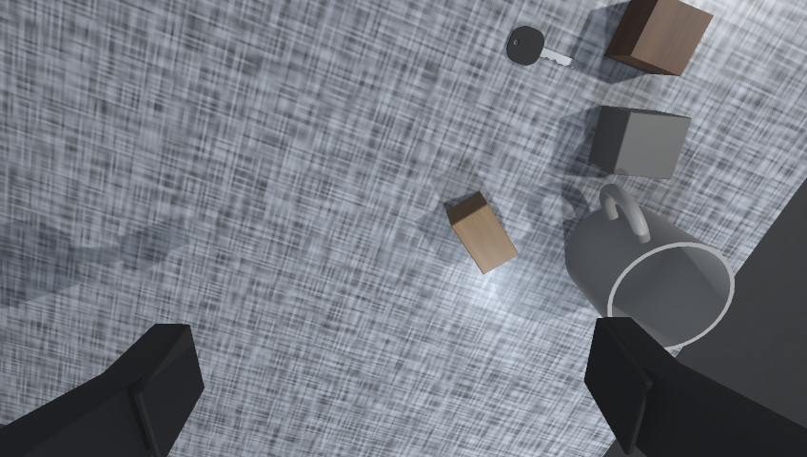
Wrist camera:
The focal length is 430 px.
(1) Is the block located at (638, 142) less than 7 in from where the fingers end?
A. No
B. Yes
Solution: A.
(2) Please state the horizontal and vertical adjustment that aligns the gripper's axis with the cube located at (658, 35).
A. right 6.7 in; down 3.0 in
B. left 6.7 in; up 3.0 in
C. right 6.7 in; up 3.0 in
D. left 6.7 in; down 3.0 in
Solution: C.
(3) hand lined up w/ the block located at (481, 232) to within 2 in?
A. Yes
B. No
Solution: B.
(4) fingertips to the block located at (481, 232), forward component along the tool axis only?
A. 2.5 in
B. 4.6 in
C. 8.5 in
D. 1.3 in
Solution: C.
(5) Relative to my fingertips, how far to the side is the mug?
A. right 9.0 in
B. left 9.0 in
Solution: A.
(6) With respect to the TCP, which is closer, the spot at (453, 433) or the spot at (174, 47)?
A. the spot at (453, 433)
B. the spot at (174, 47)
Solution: B.
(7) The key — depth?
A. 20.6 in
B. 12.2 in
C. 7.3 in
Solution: B.
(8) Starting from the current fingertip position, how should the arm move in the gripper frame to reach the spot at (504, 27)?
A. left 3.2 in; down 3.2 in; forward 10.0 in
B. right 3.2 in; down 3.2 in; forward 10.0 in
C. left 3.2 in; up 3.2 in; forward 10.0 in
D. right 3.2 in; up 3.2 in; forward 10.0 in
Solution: D.
